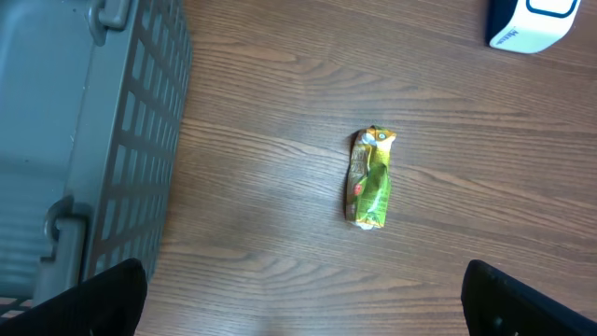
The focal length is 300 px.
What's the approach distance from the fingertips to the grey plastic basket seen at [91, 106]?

Around 99 mm forward.

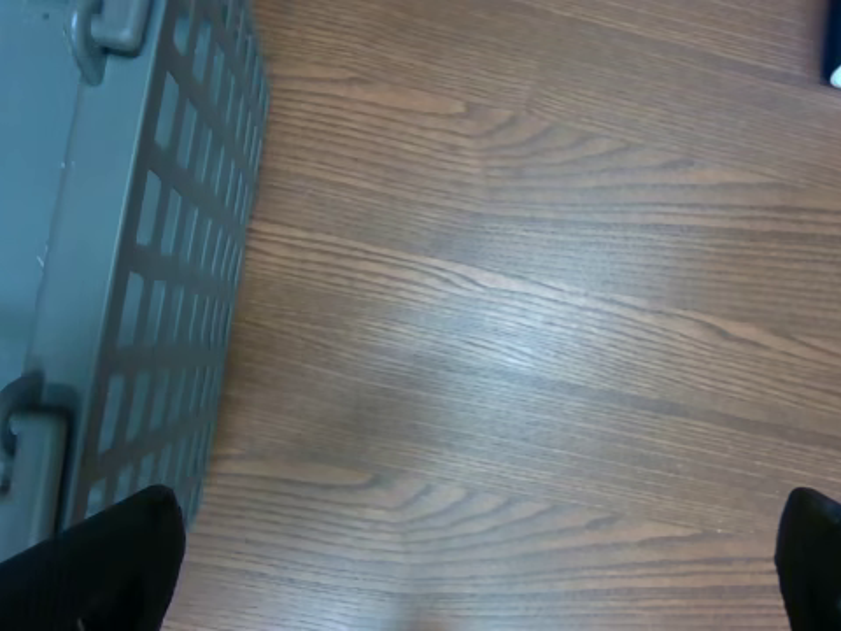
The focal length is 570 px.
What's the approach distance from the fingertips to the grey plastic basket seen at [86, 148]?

Around 105 mm forward.

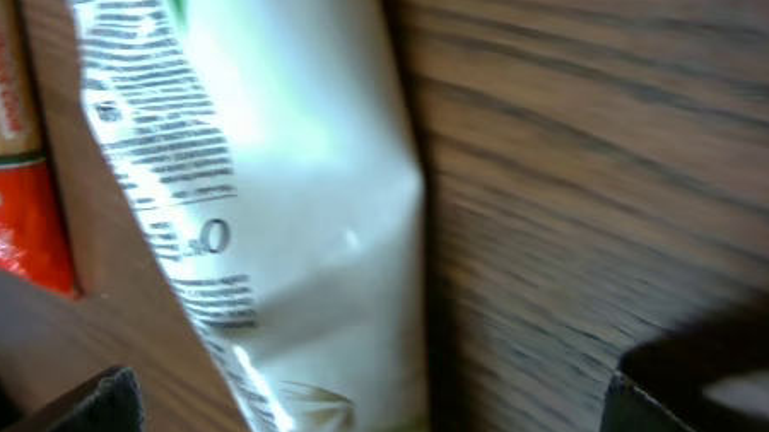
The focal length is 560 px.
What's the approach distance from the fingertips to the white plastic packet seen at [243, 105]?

Around 15 mm forward.

